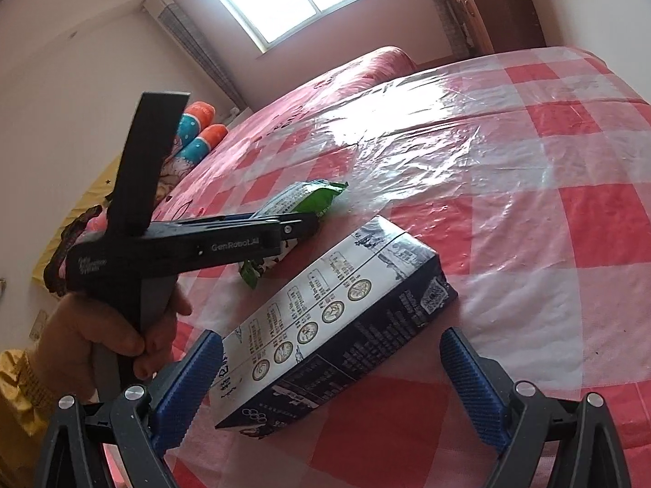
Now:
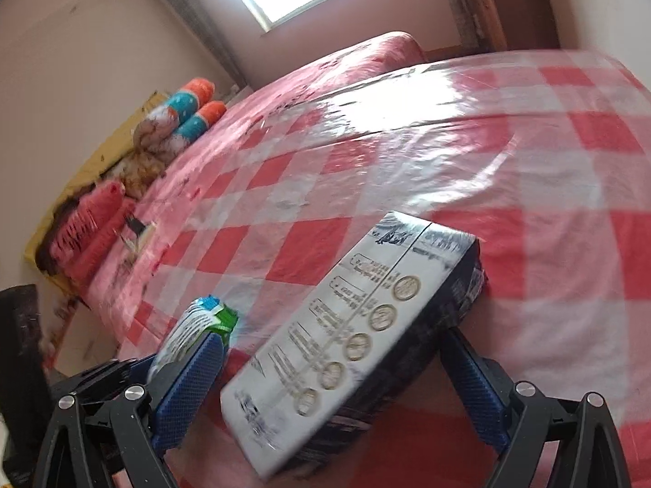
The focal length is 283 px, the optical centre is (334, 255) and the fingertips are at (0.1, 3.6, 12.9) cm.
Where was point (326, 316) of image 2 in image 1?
[296, 302]
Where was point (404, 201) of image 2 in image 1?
[370, 202]
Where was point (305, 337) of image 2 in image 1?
[277, 317]
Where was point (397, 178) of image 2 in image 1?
[365, 183]
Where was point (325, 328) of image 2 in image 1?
[292, 312]
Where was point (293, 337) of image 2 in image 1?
[269, 315]
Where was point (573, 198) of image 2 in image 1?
[523, 181]
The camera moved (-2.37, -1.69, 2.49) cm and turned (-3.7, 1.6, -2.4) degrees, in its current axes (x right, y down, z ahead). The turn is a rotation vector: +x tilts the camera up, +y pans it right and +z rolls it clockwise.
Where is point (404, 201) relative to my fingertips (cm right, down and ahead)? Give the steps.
Same point in image 1: (370, 202)
Lens distortion: small
Without the rotation = (370, 202) rotated by (3.7, -1.6, 2.4) degrees = (365, 184)
Disparity in x = 365 - 404 = -39 px
Pixels from centre = 365 - 334 = 31 px
Depth = (focal length × move right - pixels from centre × move ahead) / disparity = (283 × (-2.37) - 31 × 2.49) / (-39) = (-670.71 - 77.19) / (-39) = -747.9 / (-39) = 19.2 cm
Right of the camera ≈ 4.9 cm
Down from the camera ≈ -3.8 cm
Offset = (right, down, depth) - fingertips = (4.9, -3.8, 19.2) - (0.1, 3.6, 12.9) = (4.8, -7.4, 6.3) cm
Between the fingers? no
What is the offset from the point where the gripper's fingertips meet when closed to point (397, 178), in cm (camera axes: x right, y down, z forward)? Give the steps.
Same point in image 1: (365, 183)
Lens distortion: small
Without the rotation = (365, 183) rotated by (3.7, -1.6, 2.4) degrees = (361, 165)
Disparity in x = 361 - 397 = -36 px
Pixels from centre = 361 - 334 = 27 px
Depth = (focal length × move right - pixels from centre × move ahead) / disparity = (283 × (-2.37) - 27 × 2.49) / (-36) = (-670.71 - 67.23) / (-36) = -737.94 / (-36) = 20.5 cm
Right of the camera ≈ 4.8 cm
Down from the camera ≈ -5.8 cm
Offset = (right, down, depth) - fingertips = (4.8, -5.8, 20.5) - (0.1, 3.6, 12.9) = (4.7, -9.4, 7.6) cm
Between the fingers? no
